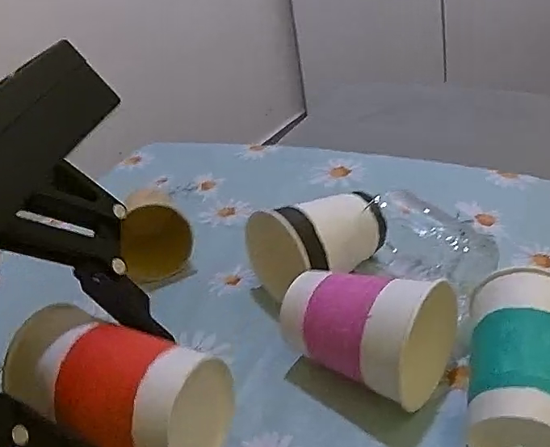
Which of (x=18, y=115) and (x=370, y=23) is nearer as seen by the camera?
(x=18, y=115)

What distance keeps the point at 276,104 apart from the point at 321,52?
24.1cm

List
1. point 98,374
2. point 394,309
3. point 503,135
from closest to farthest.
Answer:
1. point 98,374
2. point 394,309
3. point 503,135

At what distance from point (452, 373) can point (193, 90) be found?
44.50 inches

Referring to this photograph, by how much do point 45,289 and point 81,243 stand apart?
0.894 feet

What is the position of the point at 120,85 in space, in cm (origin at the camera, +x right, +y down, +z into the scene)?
(-33.8, -31.7, 104.3)

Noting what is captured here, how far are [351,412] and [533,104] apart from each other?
0.734m

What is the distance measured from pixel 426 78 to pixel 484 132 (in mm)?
914

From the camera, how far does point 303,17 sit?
1595mm

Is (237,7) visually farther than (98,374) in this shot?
Yes

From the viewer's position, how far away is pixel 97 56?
972 millimetres

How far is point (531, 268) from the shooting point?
9.76 inches

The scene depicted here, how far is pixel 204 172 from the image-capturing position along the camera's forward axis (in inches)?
23.50

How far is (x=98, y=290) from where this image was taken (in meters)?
0.215

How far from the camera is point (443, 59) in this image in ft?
4.760

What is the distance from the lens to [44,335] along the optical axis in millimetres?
201

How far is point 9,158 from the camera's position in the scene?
108 mm

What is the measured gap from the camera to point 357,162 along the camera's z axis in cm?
55.5

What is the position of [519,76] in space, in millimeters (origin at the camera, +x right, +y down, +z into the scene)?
(736, -484, 1354)

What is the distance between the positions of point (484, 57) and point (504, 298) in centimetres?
137.2

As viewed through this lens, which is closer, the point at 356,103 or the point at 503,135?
the point at 503,135

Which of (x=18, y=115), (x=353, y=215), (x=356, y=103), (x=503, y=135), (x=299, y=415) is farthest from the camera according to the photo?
(x=356, y=103)

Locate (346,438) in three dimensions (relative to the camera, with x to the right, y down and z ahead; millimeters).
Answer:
(40, 119, 256)
